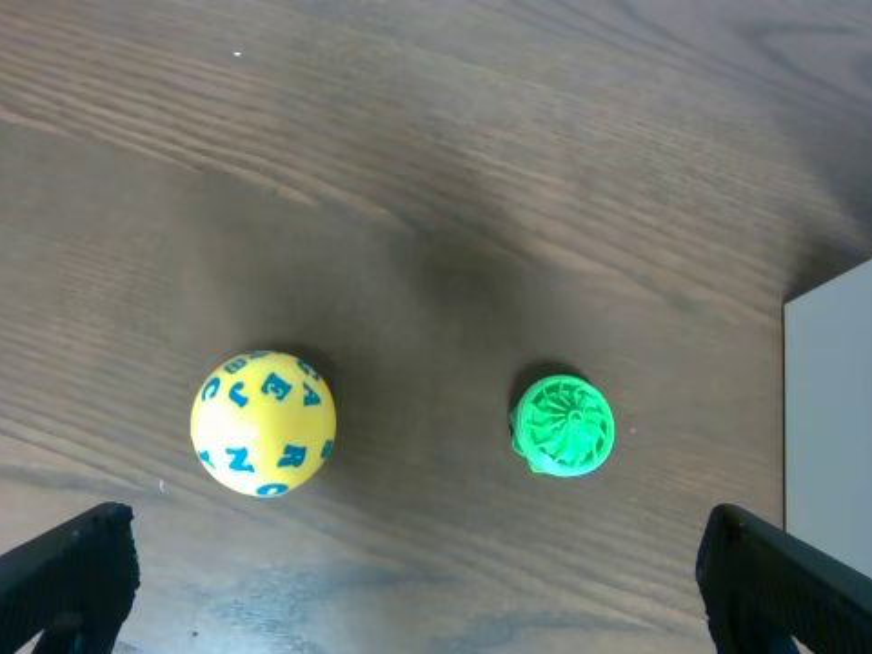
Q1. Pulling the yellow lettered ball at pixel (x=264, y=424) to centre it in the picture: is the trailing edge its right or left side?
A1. Left

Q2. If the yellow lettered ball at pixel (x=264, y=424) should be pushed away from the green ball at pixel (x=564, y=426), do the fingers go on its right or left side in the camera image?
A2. Right

